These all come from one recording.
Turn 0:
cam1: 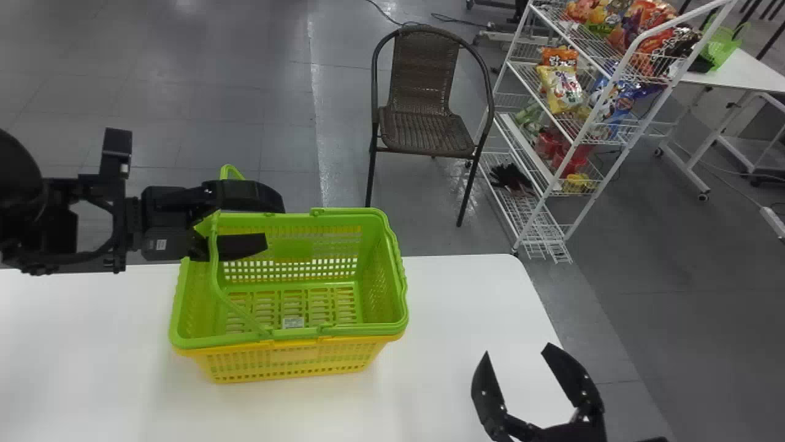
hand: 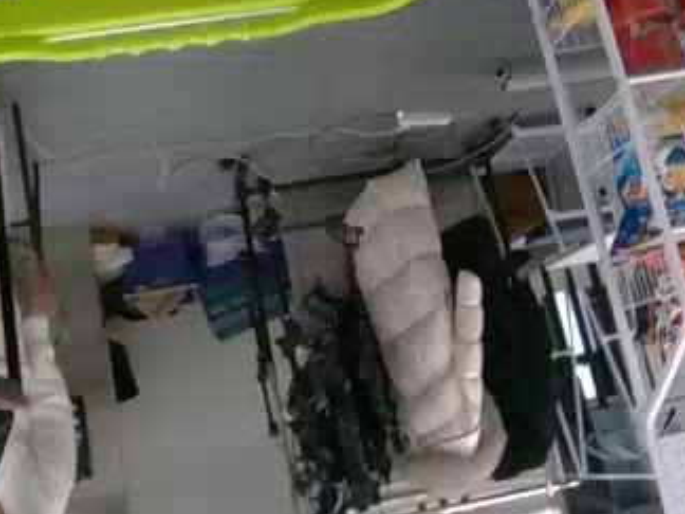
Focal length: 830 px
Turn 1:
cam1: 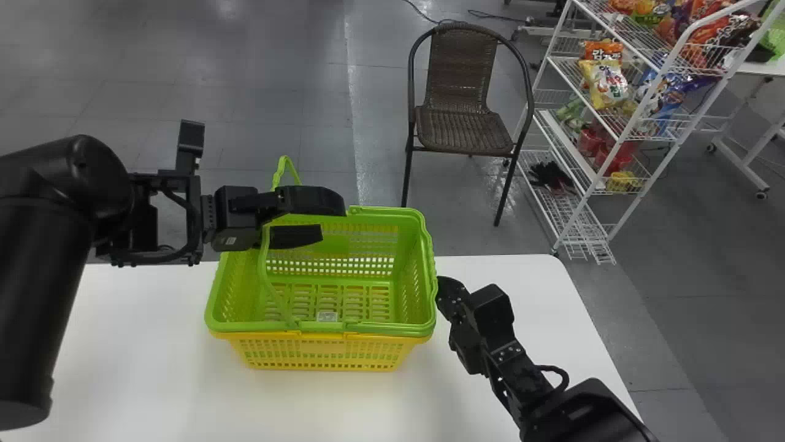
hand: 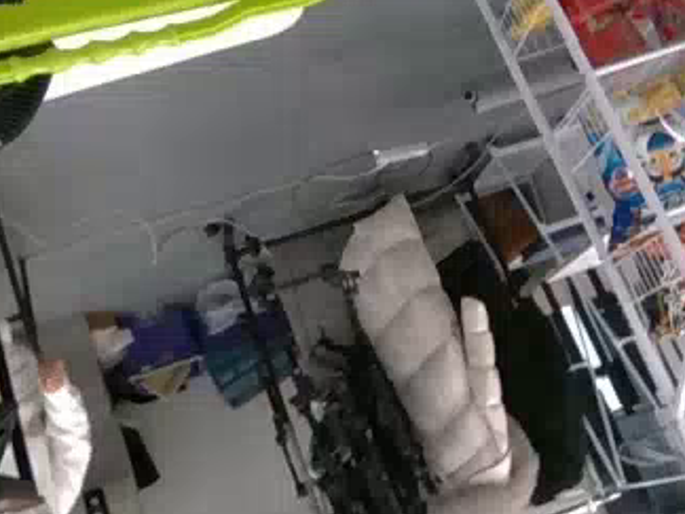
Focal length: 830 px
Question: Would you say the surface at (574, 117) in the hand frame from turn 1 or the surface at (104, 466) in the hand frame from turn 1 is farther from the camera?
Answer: I think the surface at (104, 466) in the hand frame from turn 1.

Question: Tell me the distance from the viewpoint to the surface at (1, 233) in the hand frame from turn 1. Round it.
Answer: It's about 262 cm away.

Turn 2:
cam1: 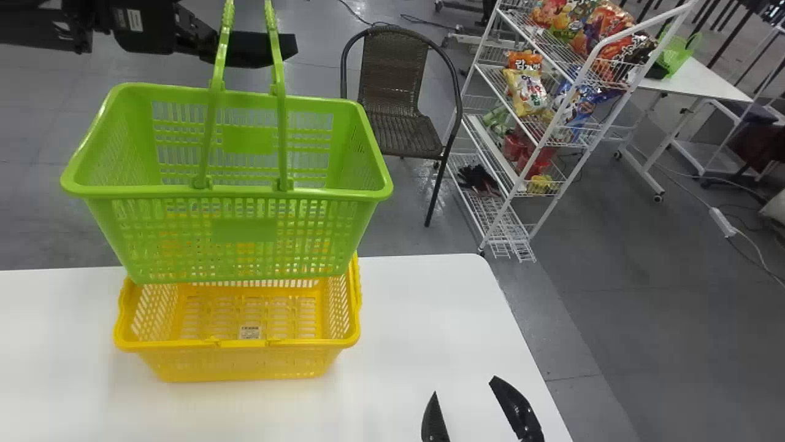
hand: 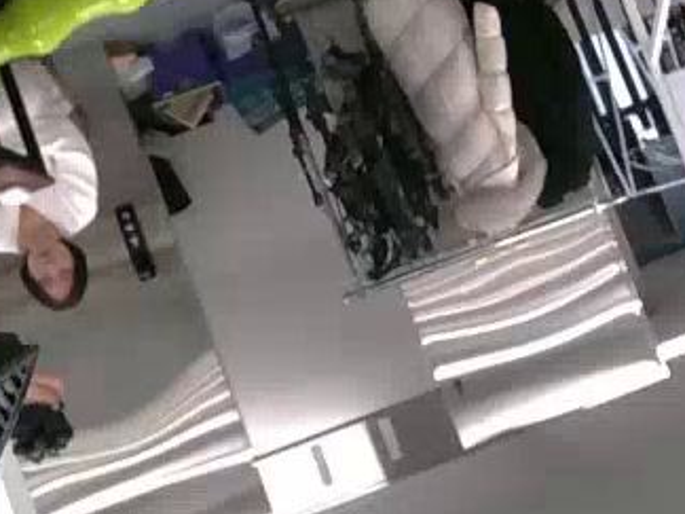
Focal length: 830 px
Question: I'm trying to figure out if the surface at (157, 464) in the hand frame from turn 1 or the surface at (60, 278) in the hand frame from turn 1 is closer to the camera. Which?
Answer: The nearer one is the surface at (60, 278) in the hand frame from turn 1.

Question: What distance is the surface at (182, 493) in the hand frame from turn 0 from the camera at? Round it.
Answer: Looks like 483 cm.

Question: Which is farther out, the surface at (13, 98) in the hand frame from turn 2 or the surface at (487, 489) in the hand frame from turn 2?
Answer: Probably the surface at (487, 489) in the hand frame from turn 2.

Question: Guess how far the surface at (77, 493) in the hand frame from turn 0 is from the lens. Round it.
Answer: The depth is 366 cm.

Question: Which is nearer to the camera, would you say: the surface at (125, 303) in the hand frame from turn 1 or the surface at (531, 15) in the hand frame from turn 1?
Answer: Should be the surface at (531, 15) in the hand frame from turn 1.

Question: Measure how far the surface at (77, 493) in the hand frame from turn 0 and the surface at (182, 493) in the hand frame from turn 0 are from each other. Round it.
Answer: Approximately 124 cm.

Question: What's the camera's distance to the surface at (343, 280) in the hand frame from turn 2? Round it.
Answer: It's roughly 498 cm from the lens.

